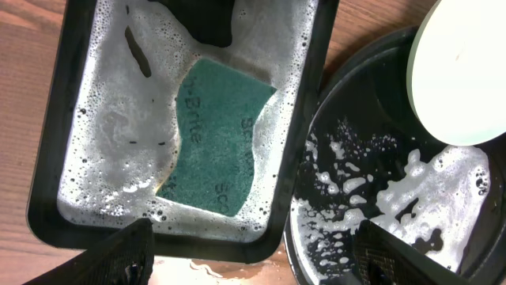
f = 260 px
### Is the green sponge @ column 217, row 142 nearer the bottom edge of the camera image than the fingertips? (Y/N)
N

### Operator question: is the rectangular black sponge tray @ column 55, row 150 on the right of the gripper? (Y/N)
N

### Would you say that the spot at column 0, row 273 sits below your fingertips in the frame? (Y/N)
Y

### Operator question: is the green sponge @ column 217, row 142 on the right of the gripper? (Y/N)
N

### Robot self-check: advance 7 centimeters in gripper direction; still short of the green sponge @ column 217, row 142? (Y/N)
Y

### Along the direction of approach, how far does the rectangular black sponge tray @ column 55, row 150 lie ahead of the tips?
9.8 centimeters

